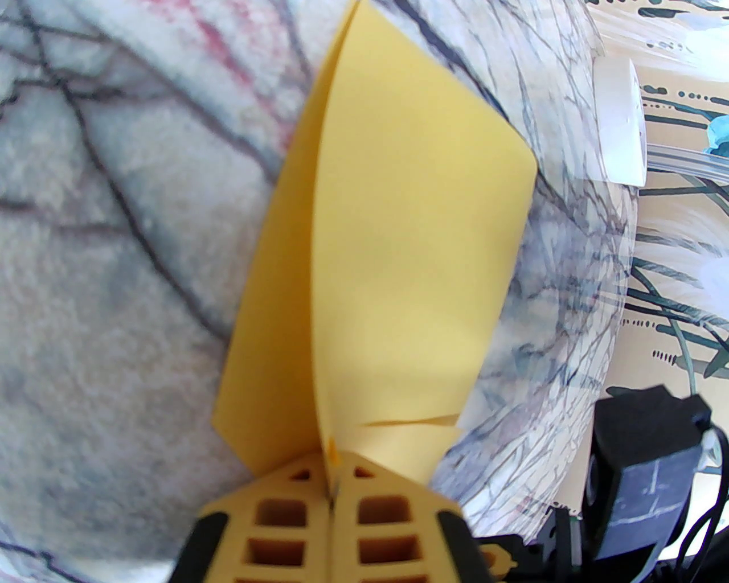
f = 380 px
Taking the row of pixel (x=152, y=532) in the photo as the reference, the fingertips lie above it.
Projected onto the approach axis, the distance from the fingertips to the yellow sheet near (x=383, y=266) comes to 2.1 centimeters.
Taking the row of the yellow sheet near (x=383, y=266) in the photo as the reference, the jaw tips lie below it.
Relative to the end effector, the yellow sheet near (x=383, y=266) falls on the right.
